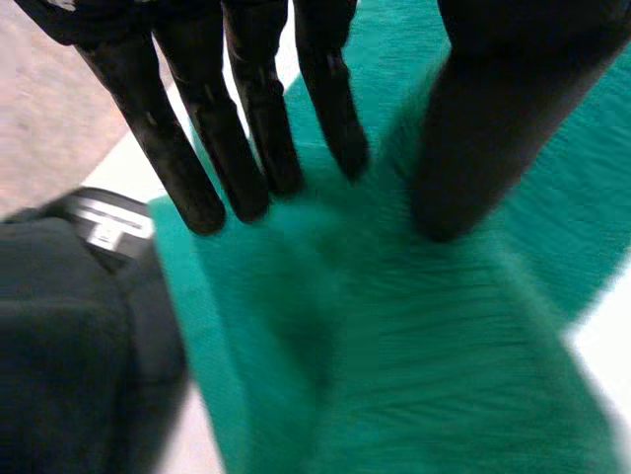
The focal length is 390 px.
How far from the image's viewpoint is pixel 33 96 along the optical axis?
50.5 centimetres

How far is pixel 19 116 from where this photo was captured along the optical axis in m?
0.502

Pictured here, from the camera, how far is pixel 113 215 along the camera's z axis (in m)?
0.297

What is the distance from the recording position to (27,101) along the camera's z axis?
503mm

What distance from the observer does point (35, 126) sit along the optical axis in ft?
1.694

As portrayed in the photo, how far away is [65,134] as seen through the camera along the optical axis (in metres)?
0.540

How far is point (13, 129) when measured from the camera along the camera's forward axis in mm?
502

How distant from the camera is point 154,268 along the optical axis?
0.731 ft

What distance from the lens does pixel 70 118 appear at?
539mm
